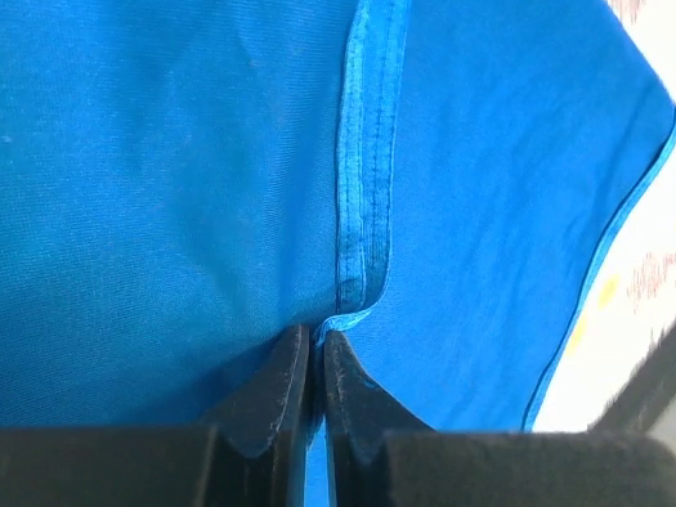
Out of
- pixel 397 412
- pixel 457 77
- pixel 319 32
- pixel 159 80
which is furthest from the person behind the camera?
pixel 457 77

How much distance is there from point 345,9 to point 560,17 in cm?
9.6

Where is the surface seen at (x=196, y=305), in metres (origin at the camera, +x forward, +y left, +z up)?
(0.125, 0.035, -0.013)

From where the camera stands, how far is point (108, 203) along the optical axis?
0.105 metres

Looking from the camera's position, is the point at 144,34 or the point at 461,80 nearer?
the point at 144,34

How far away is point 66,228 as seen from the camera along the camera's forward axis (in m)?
0.101

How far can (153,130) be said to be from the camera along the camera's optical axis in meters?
0.106

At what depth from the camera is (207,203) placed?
119mm

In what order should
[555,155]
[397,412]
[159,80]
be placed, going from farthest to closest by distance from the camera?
[555,155], [159,80], [397,412]

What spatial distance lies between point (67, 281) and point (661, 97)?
0.269 meters

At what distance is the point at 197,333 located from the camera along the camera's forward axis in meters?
0.127

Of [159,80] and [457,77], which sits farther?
[457,77]

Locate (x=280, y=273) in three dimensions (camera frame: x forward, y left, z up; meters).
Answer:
(0.138, 0.016, -0.006)

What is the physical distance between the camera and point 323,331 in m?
0.148

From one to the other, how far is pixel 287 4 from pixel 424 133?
0.058m

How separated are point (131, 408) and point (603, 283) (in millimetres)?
265

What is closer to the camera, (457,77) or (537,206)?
(457,77)

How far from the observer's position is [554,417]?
12.06 inches

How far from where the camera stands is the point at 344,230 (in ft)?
0.485

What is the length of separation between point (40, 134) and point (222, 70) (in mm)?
40

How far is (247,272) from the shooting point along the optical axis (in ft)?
0.431

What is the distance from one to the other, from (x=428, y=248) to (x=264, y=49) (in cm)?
8.6

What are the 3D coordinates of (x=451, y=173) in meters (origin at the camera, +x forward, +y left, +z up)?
(0.171, -0.038, 0.027)
